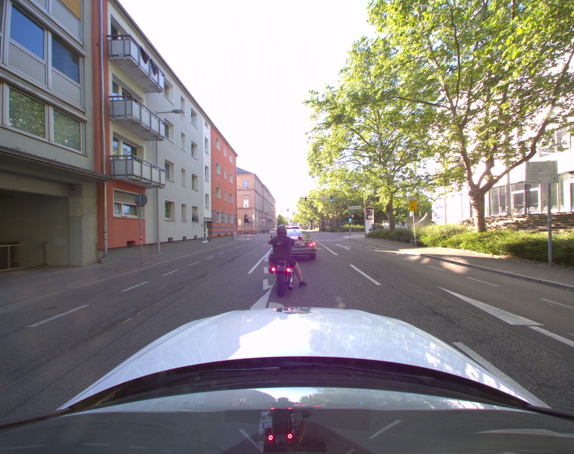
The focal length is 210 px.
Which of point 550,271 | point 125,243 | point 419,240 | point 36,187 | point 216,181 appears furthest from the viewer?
point 216,181

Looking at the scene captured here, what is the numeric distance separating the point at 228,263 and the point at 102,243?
5629 mm

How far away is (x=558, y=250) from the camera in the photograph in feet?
23.5

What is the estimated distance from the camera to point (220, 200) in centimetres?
2476

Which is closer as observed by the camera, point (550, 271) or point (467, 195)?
point (550, 271)

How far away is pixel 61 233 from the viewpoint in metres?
9.04

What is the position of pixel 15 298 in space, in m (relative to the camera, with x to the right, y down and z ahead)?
(-6.74, 1.75, 5.25)

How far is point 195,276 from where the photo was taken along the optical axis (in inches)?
280

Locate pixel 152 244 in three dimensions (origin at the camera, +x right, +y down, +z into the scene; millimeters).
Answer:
(-8487, 1109, 13137)

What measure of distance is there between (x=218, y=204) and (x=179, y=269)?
1647cm

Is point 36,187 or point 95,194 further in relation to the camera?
point 95,194

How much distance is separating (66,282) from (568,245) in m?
16.1

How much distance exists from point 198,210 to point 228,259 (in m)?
9.85

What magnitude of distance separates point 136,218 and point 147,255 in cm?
214

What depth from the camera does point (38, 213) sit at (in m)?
9.07

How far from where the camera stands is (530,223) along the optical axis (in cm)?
1481

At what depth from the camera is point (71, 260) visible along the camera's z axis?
8.91m

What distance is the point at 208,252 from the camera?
14.4 metres

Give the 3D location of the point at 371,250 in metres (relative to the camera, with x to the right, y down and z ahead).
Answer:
(5.18, 1.57, 13.77)

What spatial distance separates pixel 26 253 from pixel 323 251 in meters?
13.7

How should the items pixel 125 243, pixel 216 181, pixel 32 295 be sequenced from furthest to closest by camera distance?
pixel 216 181 → pixel 125 243 → pixel 32 295

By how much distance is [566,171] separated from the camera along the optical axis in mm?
17152

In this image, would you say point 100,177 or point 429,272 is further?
point 100,177
